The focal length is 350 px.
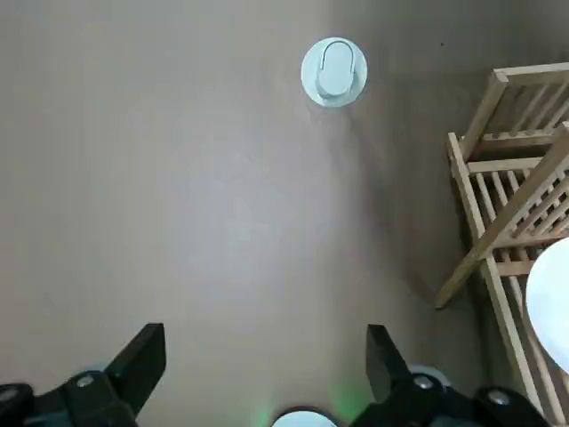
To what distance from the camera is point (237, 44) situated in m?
0.508

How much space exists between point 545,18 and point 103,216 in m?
0.744

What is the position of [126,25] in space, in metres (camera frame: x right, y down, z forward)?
(-0.236, -0.286, 0.507)

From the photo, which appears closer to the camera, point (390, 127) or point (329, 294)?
point (390, 127)

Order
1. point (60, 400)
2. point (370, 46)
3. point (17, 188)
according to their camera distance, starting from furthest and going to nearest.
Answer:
point (17, 188) > point (370, 46) > point (60, 400)

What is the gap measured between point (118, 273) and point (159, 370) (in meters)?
0.549

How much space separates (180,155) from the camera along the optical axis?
0.558 m

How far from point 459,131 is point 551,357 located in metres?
0.328

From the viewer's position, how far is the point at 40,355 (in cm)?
66.8

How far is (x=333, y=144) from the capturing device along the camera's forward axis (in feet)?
1.786

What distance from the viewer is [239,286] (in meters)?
0.618

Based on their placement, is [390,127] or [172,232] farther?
[172,232]

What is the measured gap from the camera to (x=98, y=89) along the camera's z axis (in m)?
0.533

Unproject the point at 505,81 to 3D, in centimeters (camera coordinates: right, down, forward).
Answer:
(25.9, -16.2, 40.3)

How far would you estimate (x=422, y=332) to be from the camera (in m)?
0.623

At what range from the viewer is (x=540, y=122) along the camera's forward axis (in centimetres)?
47.5

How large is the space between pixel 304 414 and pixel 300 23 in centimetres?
69.7
